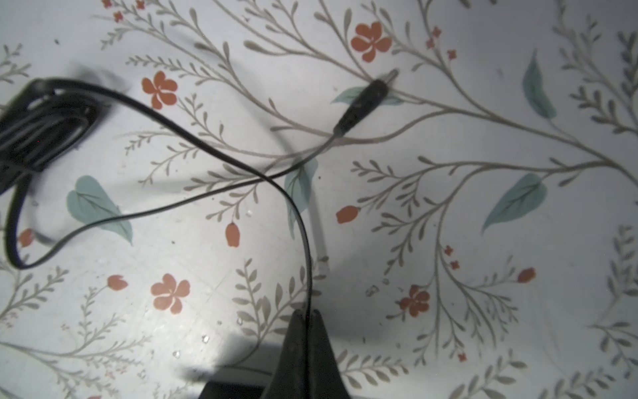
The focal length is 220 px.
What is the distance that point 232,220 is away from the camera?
0.318 ft

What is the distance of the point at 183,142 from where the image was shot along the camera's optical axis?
0.311ft

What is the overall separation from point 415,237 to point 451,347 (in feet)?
0.17

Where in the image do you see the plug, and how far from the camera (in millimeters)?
(363, 103), 94 millimeters

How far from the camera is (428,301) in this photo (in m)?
0.10

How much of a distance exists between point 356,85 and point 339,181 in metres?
0.04

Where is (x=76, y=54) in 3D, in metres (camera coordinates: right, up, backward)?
(-0.095, 0.054, -0.092)

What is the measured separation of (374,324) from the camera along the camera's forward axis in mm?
100

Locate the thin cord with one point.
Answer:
(206, 145)

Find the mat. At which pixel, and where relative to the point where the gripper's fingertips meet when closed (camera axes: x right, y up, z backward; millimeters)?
(483, 276), offset (80, 16, -5)

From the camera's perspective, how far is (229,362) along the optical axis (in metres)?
0.10

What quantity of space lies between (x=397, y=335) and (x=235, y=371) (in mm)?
74

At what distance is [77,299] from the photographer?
98 millimetres

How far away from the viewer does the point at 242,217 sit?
0.318 feet

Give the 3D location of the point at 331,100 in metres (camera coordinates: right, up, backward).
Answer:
(0.010, 0.037, -0.095)

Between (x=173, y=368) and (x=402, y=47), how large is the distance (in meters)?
0.16

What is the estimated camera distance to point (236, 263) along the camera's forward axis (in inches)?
3.85
